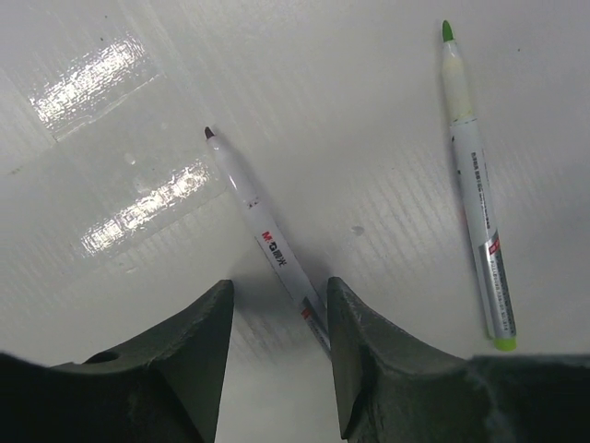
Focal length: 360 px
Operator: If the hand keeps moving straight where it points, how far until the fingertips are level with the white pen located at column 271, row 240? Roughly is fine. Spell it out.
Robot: one centimetre
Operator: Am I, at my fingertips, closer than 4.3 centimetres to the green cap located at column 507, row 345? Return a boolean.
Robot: false
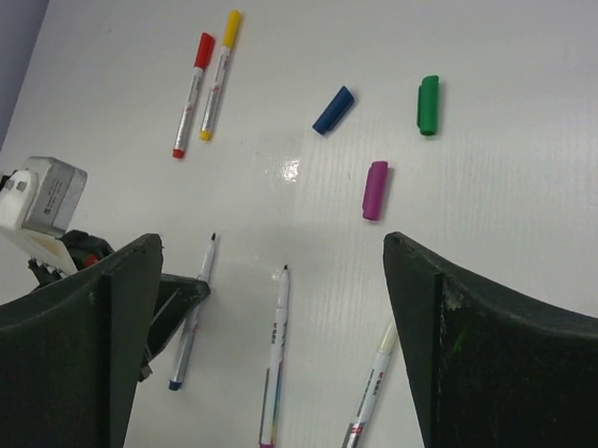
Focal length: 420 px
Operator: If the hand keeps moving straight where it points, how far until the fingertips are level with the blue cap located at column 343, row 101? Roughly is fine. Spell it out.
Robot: eighteen centimetres
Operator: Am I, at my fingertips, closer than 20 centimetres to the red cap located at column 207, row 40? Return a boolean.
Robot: false
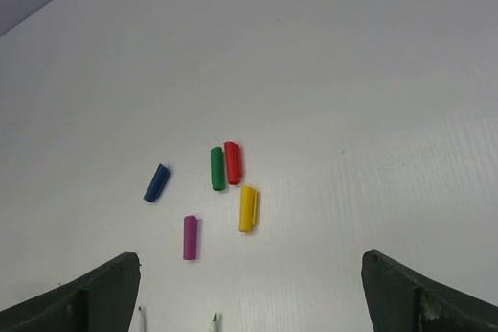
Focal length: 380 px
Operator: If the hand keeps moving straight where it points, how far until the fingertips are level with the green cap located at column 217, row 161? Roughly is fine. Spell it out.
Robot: nineteen centimetres
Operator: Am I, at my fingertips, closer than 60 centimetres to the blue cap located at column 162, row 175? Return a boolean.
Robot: true
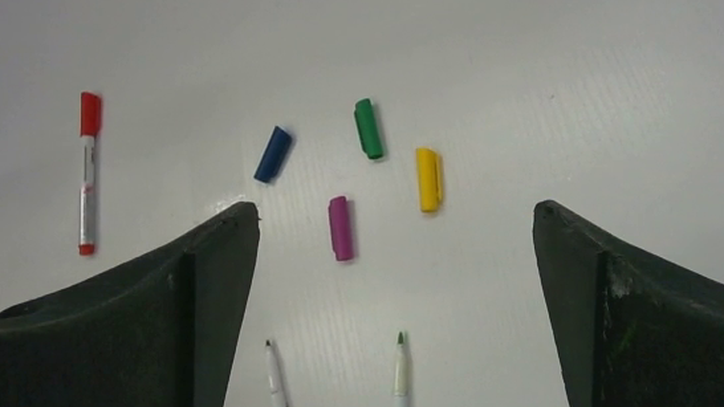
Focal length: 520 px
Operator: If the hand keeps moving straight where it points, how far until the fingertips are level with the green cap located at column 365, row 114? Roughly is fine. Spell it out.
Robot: seventeen centimetres
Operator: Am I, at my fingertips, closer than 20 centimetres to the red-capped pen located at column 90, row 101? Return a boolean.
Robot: false
